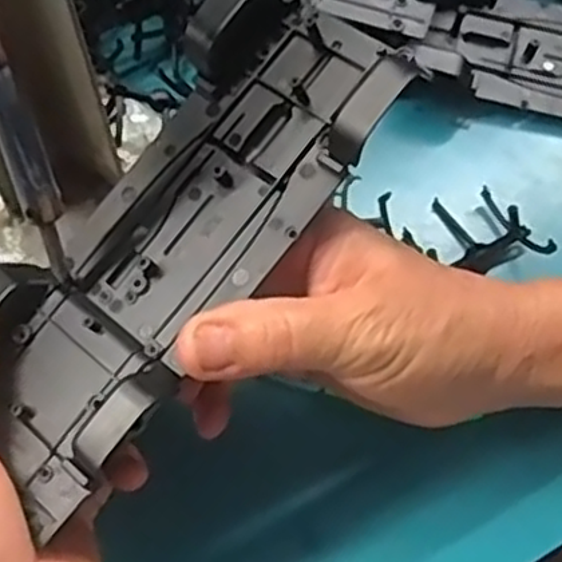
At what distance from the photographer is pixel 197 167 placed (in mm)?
295

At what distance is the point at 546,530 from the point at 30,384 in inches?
7.73

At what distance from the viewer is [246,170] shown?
289 millimetres

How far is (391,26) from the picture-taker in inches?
15.96

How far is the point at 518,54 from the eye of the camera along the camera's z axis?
429mm

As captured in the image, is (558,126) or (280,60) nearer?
(280,60)

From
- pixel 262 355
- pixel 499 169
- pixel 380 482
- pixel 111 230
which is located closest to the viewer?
pixel 262 355

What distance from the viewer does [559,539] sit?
1.049 ft

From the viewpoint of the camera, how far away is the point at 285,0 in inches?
12.04

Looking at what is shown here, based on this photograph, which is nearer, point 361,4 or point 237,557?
point 237,557

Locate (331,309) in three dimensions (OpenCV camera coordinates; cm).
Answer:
(1.6, 0.9, 27.0)

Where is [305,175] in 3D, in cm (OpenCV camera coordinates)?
(0.8, -3.4, 28.1)

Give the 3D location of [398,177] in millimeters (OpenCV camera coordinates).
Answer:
(55, -49, 406)

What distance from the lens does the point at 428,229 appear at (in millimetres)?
396

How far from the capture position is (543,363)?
0.30 metres

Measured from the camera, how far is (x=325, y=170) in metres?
0.28

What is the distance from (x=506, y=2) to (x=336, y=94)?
0.19m

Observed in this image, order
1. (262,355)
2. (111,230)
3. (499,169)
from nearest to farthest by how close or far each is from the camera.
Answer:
(262,355)
(111,230)
(499,169)

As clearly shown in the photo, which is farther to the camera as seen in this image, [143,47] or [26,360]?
[143,47]

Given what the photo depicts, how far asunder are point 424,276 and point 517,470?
0.10m

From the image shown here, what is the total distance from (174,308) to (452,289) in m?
0.09

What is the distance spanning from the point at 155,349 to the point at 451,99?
0.726ft

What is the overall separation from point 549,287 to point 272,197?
0.10 m
